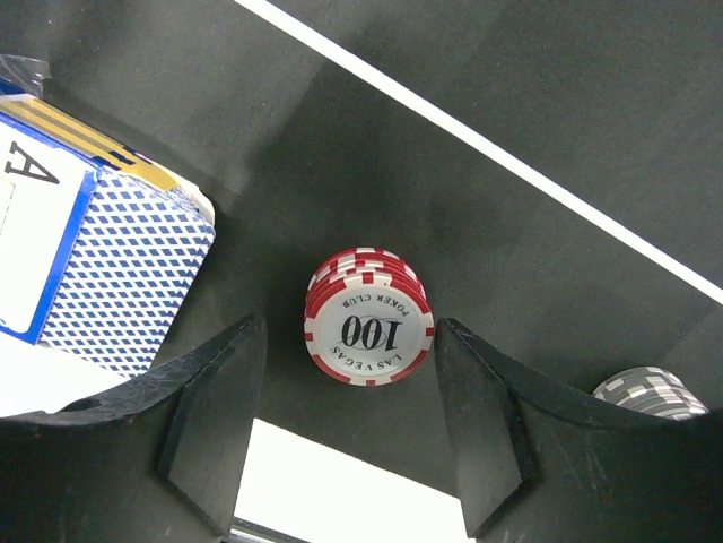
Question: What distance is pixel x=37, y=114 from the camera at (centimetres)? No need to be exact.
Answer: Around 12 cm.

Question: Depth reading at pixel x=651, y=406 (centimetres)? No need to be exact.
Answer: Somewhere near 15 cm.

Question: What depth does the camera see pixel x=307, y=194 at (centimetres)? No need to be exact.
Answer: Roughly 14 cm.

